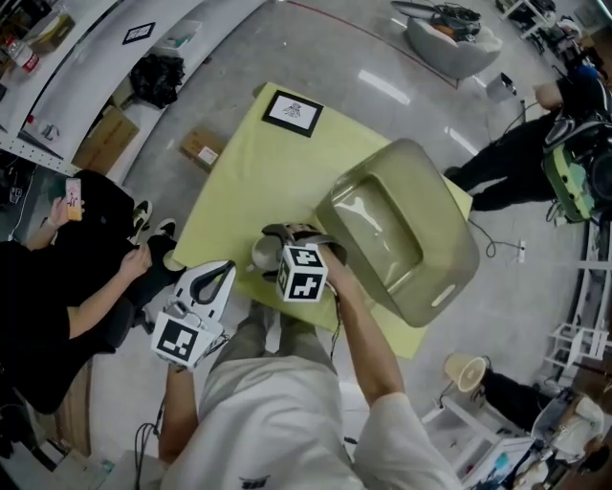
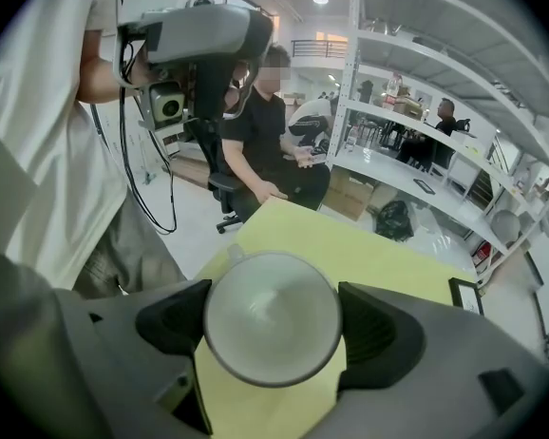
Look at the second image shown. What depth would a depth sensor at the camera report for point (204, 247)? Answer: 116.6 cm
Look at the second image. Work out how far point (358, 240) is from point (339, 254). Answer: 5.8 cm
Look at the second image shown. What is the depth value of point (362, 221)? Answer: 113.8 cm
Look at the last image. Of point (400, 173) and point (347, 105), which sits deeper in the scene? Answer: Point (400, 173)
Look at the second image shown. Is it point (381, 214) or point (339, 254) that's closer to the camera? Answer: Point (339, 254)
